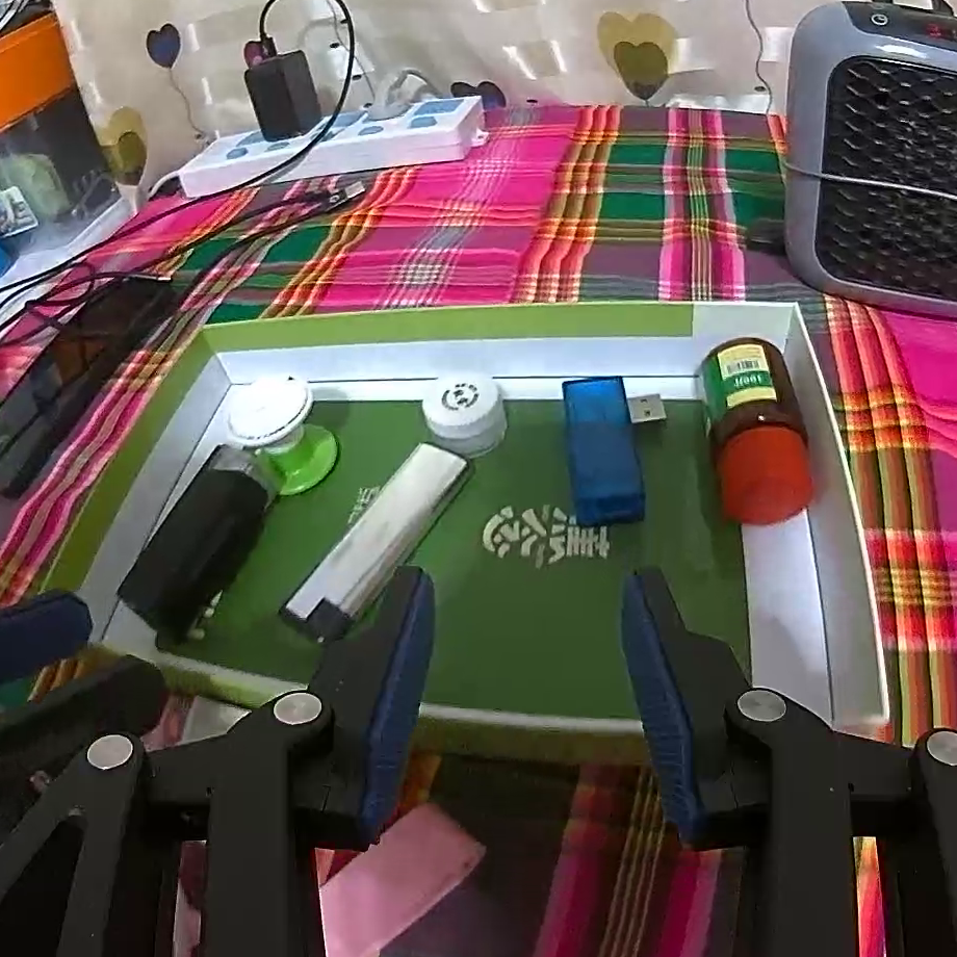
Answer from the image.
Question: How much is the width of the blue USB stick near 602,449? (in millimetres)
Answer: Roughly 22 mm.

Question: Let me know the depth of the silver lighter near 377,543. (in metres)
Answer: Roughly 0.191 m.

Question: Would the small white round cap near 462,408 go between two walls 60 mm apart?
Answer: Yes.

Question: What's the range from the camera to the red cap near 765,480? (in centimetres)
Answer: Roughly 17.1 cm.

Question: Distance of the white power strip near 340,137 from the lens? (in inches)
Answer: Roughly 16.8 in.

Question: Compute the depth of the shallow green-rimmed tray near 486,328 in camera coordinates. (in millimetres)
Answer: Roughly 233 mm.

